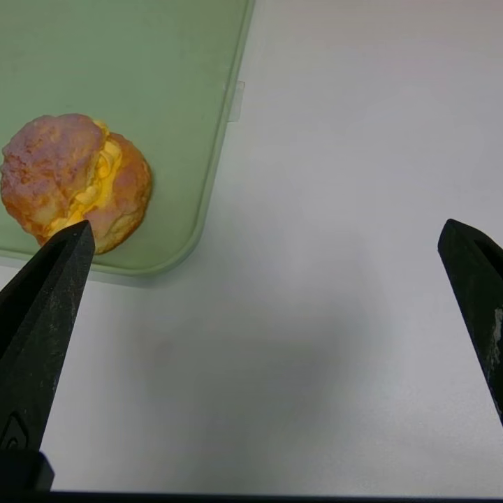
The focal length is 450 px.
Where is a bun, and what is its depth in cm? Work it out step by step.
Location: (74, 170)
Edge pixels: (0, 170), (150, 193)
Size in pixels = sqrt((150 - 0)^2 + (193 - 170)^2) = 152 px
Real size ≈ 7.5 cm
Depth = focal length * real size / size in pixels = 450 * 7.5 / 152 = 22.2 cm
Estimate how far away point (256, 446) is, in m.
0.21
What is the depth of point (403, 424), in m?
0.21
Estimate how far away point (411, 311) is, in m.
0.22
